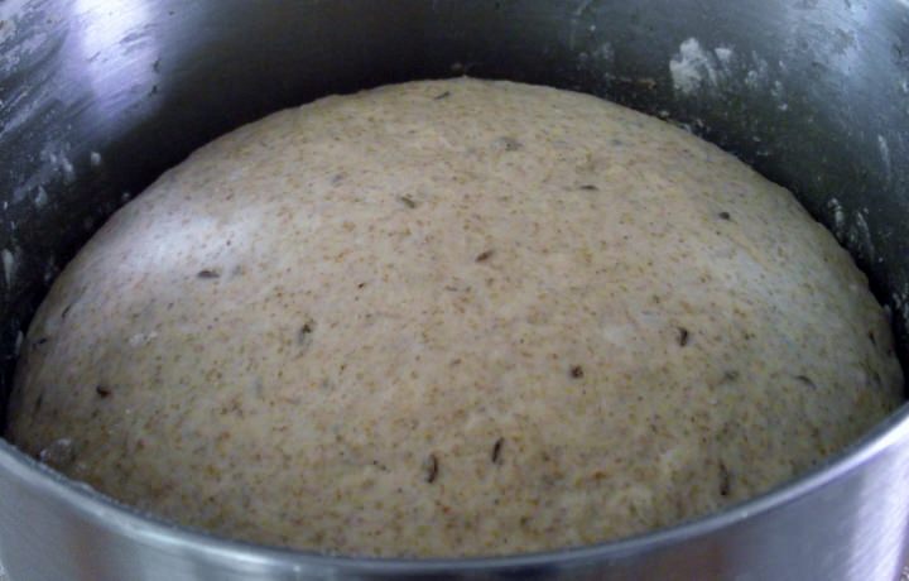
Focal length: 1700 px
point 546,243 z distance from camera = 16.7 in
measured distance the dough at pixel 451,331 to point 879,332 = 4.4 in
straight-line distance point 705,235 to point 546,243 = 1.7 in
